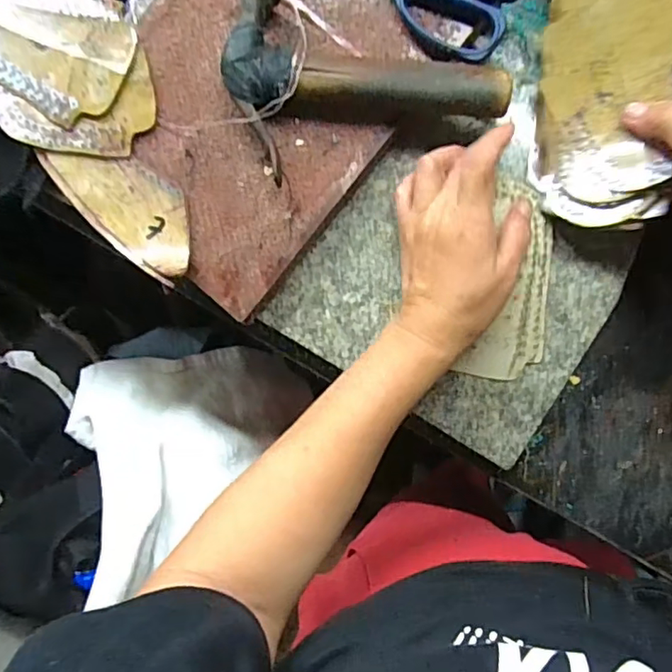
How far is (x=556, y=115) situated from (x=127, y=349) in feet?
1.644

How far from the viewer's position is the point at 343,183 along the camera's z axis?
40.9 centimetres

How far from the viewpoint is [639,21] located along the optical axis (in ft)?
1.160

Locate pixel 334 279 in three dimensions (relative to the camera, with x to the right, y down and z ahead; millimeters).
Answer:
(1, -39, 429)

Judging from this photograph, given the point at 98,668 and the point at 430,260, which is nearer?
the point at 98,668

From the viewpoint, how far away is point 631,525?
0.403 m

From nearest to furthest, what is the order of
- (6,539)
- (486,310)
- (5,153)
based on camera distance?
(486,310) → (5,153) → (6,539)

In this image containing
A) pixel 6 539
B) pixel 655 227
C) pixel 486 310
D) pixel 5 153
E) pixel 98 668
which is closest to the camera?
pixel 98 668

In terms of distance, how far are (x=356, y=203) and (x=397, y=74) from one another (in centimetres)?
8.7

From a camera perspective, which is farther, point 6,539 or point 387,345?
point 6,539

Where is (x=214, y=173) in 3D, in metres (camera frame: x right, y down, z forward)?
(-0.081, -0.109, 0.423)

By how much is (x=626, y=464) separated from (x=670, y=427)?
0.043 m

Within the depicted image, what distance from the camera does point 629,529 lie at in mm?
403

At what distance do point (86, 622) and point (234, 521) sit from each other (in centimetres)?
8.4

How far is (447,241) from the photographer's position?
1.180 feet

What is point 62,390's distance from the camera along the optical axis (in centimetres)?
64.7

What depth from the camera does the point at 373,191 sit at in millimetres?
427

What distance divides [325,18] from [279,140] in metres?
0.086

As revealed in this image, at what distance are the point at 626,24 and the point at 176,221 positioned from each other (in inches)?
12.43

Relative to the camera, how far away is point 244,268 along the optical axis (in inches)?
16.41

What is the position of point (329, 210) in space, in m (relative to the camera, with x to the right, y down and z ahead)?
(-0.002, -0.085, 0.413)

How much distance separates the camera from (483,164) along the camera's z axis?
350 mm
